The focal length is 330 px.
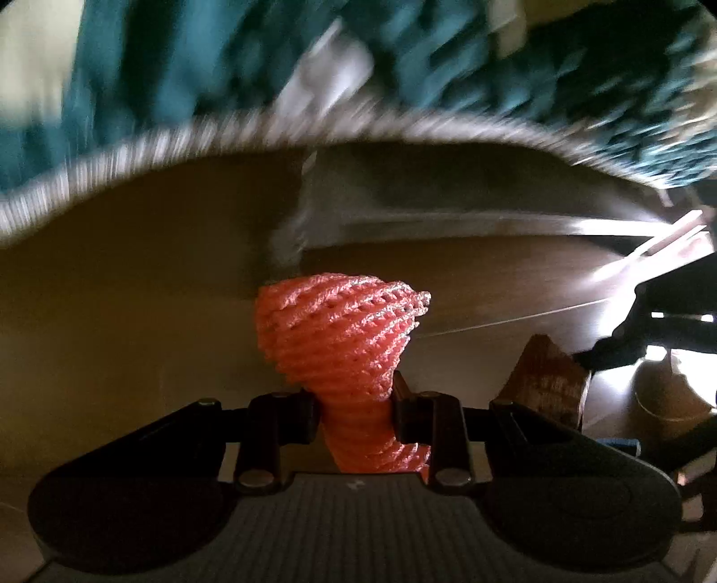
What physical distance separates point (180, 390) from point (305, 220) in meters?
0.189

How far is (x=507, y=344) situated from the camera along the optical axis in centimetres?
35.1

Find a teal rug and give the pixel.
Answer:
[493,67]

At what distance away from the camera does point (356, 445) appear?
0.374 feet

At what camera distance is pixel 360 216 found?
0.760 ft

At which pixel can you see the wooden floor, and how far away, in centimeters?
[134,268], 29.1 centimeters

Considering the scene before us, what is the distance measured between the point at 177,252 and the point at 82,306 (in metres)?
0.123

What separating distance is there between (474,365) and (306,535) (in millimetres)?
322

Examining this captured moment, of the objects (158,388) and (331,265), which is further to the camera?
(331,265)

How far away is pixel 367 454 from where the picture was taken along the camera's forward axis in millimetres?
114

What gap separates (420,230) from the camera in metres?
0.260

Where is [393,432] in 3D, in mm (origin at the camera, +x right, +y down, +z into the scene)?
(14, 48, 112)

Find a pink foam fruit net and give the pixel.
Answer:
(340, 340)

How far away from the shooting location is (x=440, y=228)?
26.2 centimetres

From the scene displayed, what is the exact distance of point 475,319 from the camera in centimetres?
35.2

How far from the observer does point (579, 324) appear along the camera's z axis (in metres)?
0.385

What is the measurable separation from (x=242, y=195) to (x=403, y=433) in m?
0.319

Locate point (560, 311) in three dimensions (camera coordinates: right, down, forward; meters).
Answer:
(0.271, 0.018, 0.383)

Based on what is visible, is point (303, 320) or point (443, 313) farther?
point (443, 313)
